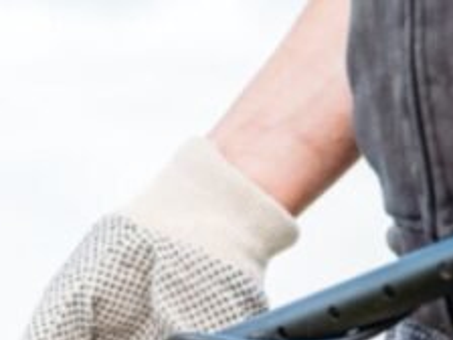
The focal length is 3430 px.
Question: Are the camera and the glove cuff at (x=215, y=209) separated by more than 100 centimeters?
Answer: yes

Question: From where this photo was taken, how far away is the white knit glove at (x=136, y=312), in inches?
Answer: 76.9 inches

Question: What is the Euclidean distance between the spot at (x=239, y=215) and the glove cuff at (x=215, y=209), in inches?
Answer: 0.6 inches

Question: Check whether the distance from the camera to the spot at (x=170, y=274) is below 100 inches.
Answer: yes

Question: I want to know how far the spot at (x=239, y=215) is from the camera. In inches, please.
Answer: 76.7 inches

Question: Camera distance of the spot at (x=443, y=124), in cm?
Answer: 172.8 centimeters

